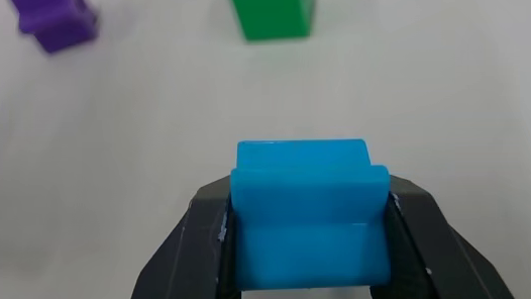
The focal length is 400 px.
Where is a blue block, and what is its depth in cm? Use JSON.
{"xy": [310, 209], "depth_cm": 7.7}
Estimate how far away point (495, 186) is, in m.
0.111
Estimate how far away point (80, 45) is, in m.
0.210
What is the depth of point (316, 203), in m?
0.076
